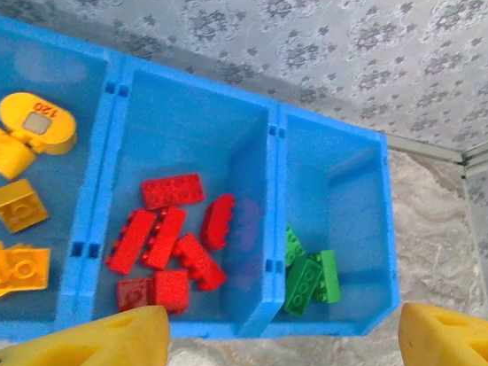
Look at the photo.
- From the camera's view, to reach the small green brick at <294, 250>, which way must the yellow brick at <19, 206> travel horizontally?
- Right
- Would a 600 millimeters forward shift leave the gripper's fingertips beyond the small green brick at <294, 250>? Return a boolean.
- True
